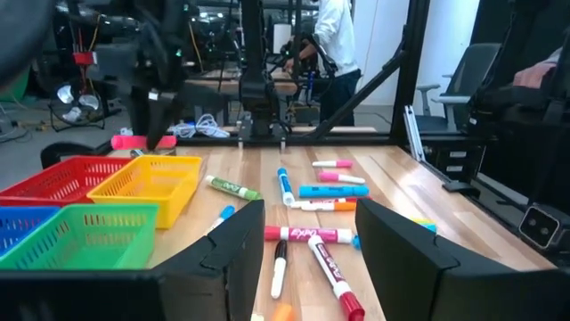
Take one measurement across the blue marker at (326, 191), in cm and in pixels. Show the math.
True span ≈ 12.3 cm
Opposite edges: (299, 191), (369, 191)
Span in the image = 369 − 299 = 70 px
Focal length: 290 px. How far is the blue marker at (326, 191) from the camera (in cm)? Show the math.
Depth = focal length × true span ÷ span in the image = 290 × 12.3 ÷ 70 = 51.0 cm
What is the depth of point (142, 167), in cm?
50.6
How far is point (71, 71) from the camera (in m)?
3.769
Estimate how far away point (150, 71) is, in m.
0.368
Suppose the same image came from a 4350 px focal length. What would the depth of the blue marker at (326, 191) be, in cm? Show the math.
Depth = focal length × true span ÷ span in the image = 4350 × 12.3 ÷ 70 = 764.4 cm
